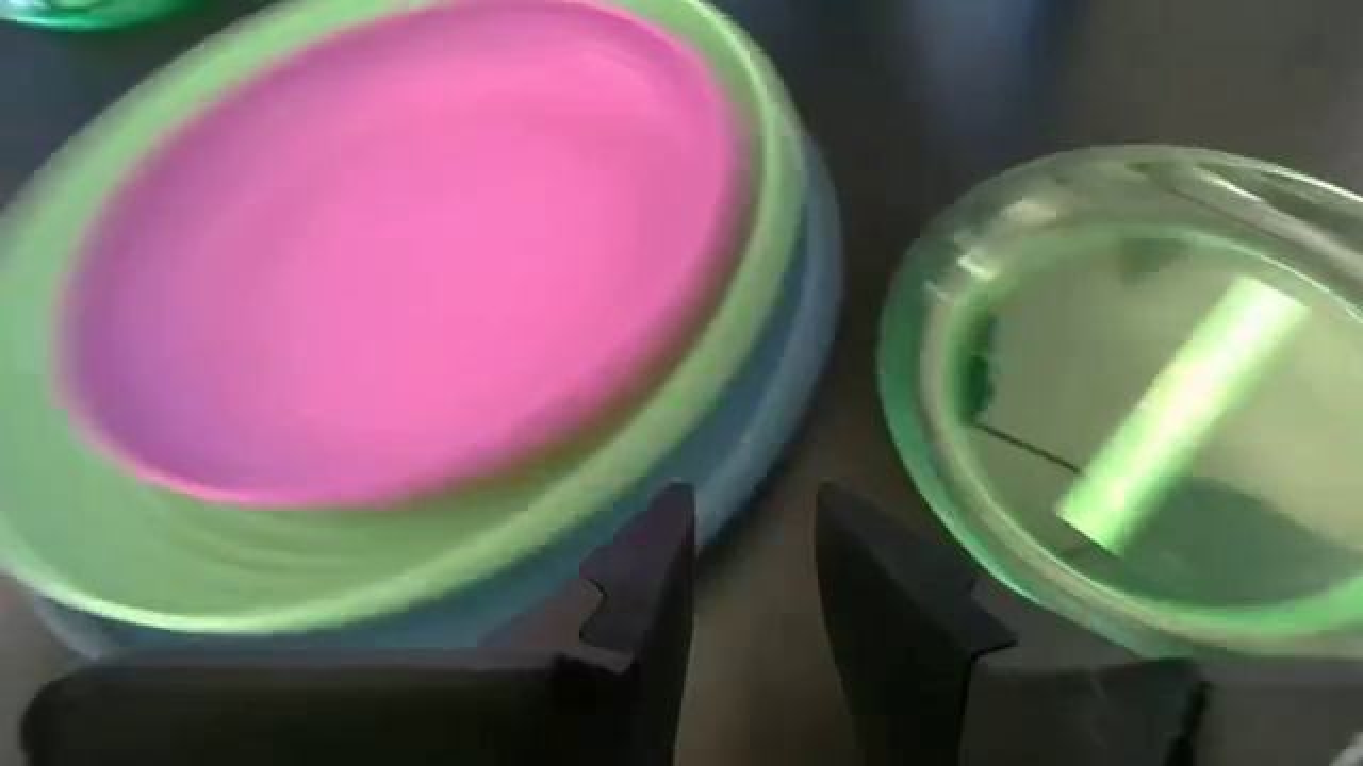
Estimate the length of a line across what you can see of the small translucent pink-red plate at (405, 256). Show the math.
Real size ≈ 18.8 cm
Edges: (80, 422), (726, 100)
Size in the image = √((726 - 80)² + (422 - 100)²) = 722 px
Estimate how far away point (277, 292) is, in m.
0.20
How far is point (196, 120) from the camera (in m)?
0.23
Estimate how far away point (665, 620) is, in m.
0.07
